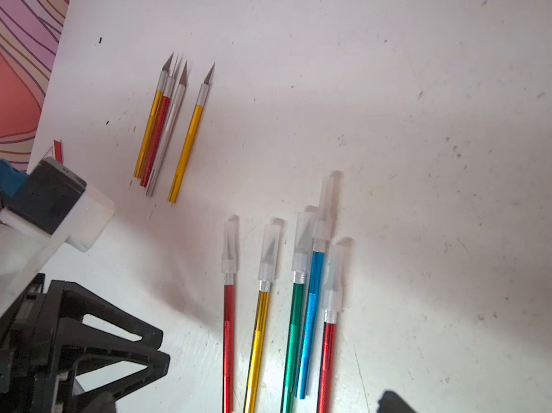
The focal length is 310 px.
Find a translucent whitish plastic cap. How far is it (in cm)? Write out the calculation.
Position in the image: (324, 222)
Endpoints: (321, 239), (332, 174)
Apparent size = sqrt((332 - 321)**2 + (239 - 174)**2) = 66 px
Physical size ~ 4.3 cm
Depth = focal length * physical size / apparent size = 310 * 4.3 / 66 = 20.2 cm
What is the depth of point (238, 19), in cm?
29.8
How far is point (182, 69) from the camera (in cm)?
33.7
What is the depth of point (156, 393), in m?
0.297
